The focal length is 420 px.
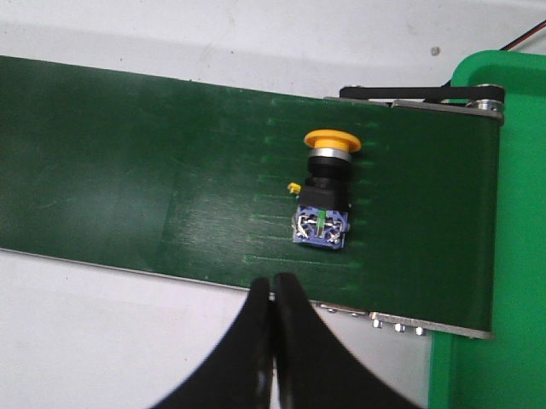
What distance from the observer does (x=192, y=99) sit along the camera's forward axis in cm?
31.6

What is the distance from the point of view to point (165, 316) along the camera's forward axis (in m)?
0.350

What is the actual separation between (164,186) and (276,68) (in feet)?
0.561

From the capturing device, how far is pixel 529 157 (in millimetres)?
364

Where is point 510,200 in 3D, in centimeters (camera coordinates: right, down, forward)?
(20.2, 0.5, 35.6)

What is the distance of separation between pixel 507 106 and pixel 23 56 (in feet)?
1.497

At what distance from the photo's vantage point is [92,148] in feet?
1.017

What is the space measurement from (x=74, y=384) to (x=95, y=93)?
0.231 metres

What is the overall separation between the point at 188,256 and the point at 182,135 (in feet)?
0.292

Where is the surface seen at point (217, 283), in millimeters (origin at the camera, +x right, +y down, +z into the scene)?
(-36, 61, 287)

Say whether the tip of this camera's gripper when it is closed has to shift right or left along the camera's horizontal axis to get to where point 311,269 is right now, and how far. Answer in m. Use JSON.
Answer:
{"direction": "right", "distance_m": 0.025}

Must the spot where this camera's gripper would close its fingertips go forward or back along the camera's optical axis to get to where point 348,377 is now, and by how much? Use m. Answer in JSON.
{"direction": "back", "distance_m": 0.049}

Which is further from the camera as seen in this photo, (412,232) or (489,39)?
(489,39)

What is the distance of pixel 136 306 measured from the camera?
35.2cm

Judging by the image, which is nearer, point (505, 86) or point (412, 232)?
point (412, 232)

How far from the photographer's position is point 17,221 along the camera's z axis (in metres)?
0.299

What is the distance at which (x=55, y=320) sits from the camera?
35.2 cm

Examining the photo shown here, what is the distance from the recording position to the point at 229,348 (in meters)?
0.078

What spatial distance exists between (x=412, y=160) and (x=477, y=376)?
0.175 m

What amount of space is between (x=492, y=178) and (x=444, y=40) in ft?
0.551

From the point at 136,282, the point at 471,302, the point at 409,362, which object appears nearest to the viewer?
the point at 471,302

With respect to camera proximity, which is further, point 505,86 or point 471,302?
point 505,86

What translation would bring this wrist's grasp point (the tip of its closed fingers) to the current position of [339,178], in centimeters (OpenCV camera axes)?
(4.4, -4.3, 17.0)

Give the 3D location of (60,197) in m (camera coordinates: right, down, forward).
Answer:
(-0.149, 0.002, 0.302)

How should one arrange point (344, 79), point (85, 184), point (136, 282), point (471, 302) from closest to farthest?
point (471, 302)
point (85, 184)
point (136, 282)
point (344, 79)

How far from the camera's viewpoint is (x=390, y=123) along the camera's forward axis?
0.998 feet

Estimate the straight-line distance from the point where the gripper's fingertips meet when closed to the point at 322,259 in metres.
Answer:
0.172
